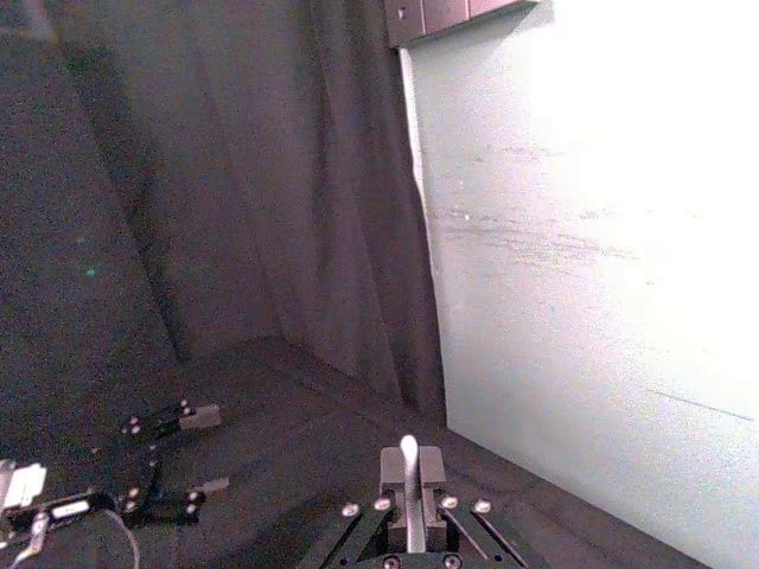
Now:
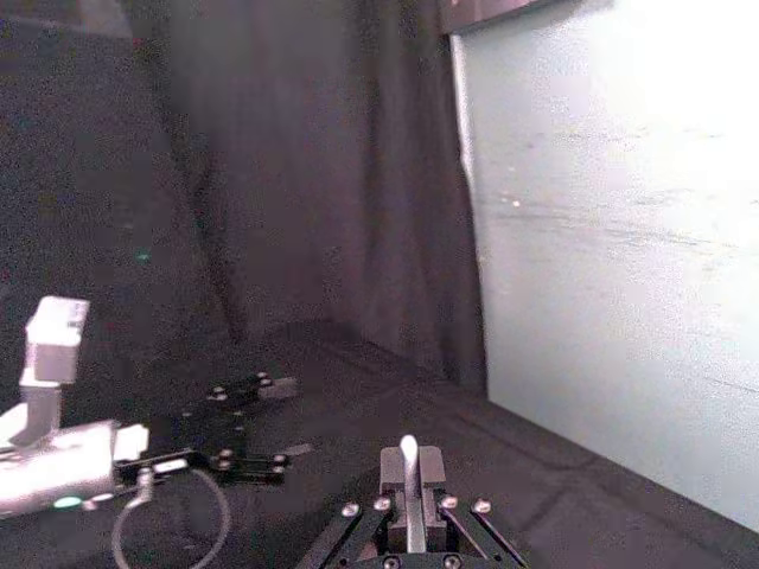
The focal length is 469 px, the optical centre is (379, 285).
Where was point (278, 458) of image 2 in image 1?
[191, 495]
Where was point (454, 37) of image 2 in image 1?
[402, 51]
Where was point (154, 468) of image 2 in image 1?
[52, 513]
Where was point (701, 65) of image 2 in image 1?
[636, 82]
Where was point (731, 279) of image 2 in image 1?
[672, 293]
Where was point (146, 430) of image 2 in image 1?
[44, 471]
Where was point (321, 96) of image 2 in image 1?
[267, 108]
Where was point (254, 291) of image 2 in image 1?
[199, 308]
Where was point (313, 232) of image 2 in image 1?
[261, 247]
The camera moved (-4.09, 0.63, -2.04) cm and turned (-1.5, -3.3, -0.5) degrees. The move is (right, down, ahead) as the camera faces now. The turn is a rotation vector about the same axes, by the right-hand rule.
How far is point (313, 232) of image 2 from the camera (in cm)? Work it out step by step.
Match in image 1: (261, 247)
Lens distortion: small
Corrected for the turn = (261, 247) rotated by (1.5, 3.3, 0.5) degrees = (289, 234)
Shift in x = 289 - 313 = -24 px
Pixels from centre = 289 - 379 = -90 px
Depth = (focal length · move right - pixels from centre · move ahead) / shift = (469 · (-4.09) - (-90) · (-2.04)) / (-24) = (-1918.21 - 183.6) / (-24) = -2101.81 / (-24) = 87.6 cm
